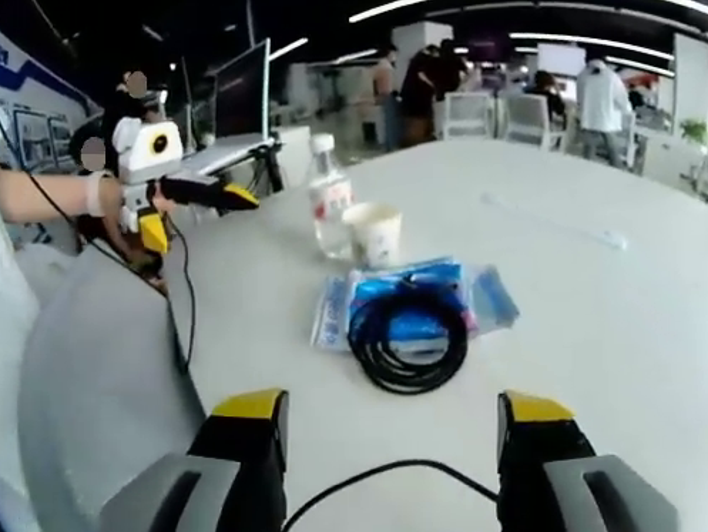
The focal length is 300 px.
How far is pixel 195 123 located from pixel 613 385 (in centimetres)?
177.3

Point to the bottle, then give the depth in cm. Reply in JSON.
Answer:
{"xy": [329, 207], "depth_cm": 39.7}

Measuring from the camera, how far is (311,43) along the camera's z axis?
12.863ft

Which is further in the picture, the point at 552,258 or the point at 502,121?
the point at 502,121

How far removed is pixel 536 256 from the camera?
37.6 centimetres

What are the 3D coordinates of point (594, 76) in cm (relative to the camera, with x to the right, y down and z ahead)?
(191.3, -157.7, 149.3)

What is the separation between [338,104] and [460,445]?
5072mm

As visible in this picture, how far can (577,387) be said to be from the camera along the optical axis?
20.2cm

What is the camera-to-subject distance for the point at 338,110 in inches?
176.29

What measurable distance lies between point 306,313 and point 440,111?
3.078 meters

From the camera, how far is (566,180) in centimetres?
61.2

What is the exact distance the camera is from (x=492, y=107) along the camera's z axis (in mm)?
2552

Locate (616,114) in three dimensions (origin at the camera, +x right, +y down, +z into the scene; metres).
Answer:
(2.153, -1.289, 1.559)

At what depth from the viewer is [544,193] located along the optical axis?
55.3cm

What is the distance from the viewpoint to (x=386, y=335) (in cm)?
28.1

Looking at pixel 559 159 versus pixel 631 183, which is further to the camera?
pixel 559 159

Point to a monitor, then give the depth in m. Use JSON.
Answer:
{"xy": [241, 93], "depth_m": 0.637}

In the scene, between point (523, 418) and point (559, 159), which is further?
point (559, 159)

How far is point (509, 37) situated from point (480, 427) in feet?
14.004
